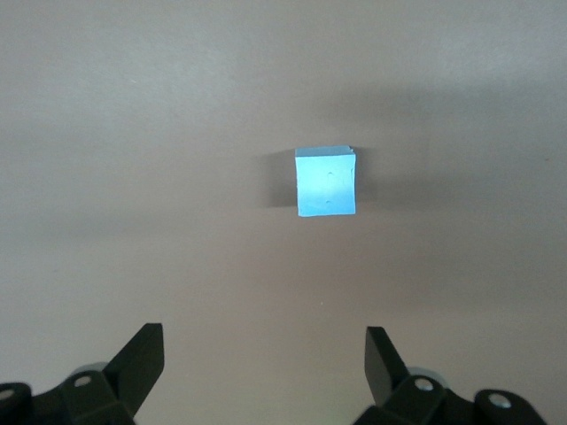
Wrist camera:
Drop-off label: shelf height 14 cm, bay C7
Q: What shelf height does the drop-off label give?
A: The label gives a shelf height of 14 cm.
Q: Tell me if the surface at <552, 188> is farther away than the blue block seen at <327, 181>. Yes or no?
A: yes
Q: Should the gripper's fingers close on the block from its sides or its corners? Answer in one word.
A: Sides
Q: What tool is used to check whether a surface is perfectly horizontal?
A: A spirit level
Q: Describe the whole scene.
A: A single light blue block sits on a plain, greyish surface with soft shadows on both sides of it. Two black gripper fingers reach in from the bottom corners of the photo.
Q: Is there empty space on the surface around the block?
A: Yes, the surface around the block is clear.
